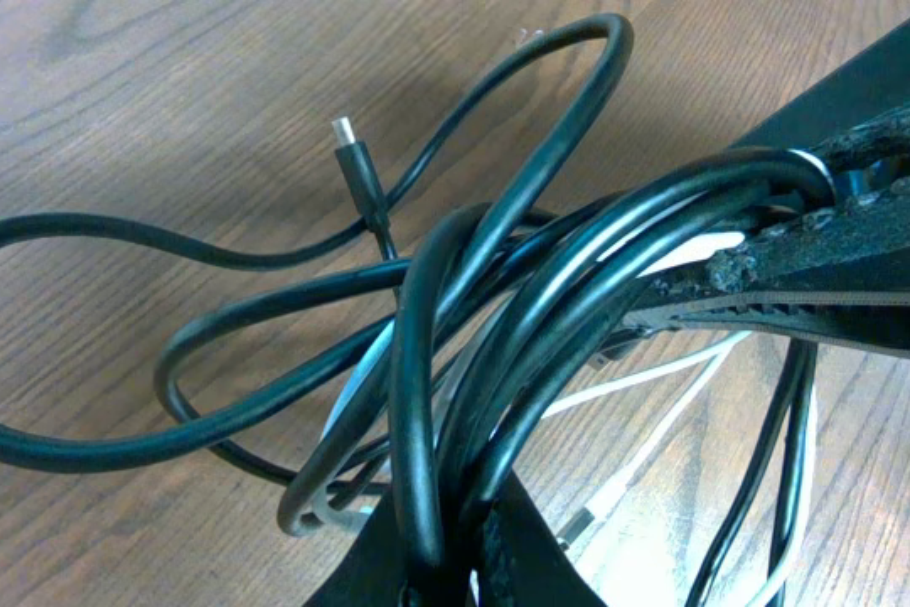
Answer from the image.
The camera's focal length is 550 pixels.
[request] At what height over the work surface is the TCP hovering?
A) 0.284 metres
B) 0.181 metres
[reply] B) 0.181 metres
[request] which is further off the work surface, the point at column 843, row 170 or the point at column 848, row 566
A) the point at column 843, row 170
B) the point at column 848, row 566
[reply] A) the point at column 843, row 170
